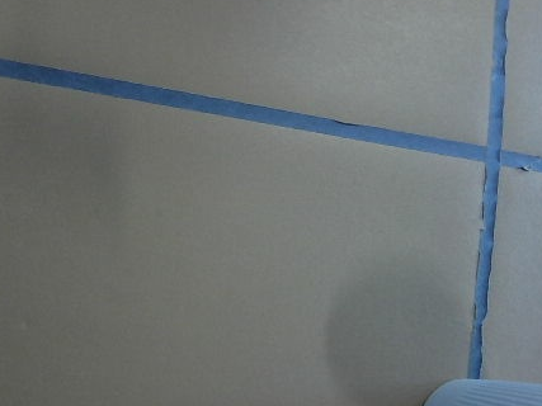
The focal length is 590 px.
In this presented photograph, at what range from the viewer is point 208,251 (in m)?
0.33

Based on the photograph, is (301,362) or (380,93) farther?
(380,93)

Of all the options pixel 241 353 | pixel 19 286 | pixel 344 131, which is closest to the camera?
pixel 19 286

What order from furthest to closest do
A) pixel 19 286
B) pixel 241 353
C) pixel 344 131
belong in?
pixel 344 131
pixel 241 353
pixel 19 286

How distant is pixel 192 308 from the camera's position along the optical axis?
12.75 inches

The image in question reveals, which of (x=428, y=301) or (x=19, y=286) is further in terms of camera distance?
(x=428, y=301)

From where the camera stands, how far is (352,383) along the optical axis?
0.34 m

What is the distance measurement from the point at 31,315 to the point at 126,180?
8.7 cm

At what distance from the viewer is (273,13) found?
13.88 inches

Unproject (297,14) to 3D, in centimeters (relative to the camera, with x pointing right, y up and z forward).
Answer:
(1.6, 11.3, 35.6)

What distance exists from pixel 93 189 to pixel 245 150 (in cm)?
8.8

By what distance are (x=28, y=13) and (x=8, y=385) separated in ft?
0.66

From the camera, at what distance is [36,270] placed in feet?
1.01

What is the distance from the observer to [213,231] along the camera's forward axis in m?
0.33

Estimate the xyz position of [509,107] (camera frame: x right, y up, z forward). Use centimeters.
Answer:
(15.0, 6.0, 38.3)

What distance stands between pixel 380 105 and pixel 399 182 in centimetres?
4.7

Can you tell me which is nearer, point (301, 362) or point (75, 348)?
point (75, 348)

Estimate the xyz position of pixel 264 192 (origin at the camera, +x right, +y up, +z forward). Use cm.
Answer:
(-0.4, 0.6, 34.0)

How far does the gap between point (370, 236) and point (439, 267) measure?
4.7 centimetres

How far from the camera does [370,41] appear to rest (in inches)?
14.38

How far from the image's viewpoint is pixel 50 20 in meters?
0.32

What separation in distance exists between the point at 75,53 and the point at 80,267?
0.12 m

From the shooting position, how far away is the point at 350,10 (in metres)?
0.36
